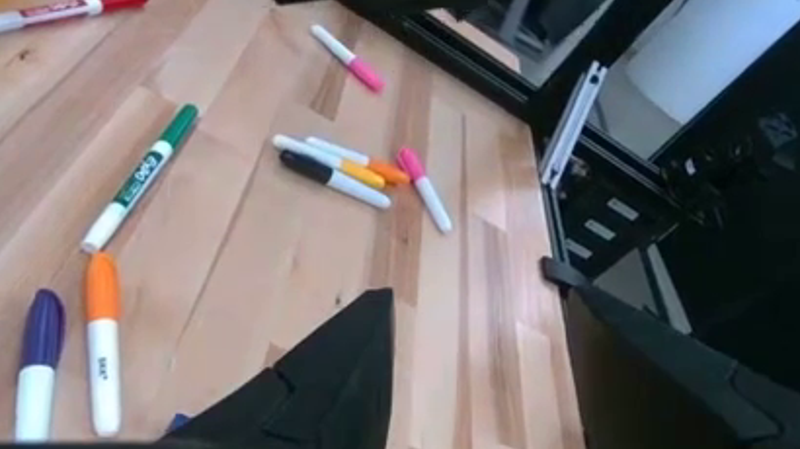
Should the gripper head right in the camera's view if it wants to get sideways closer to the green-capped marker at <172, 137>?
No.

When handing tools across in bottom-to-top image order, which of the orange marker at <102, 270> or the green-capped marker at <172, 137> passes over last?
The green-capped marker.

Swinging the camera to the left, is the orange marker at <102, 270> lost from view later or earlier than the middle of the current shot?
Later.

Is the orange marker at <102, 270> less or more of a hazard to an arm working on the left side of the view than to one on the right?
More.

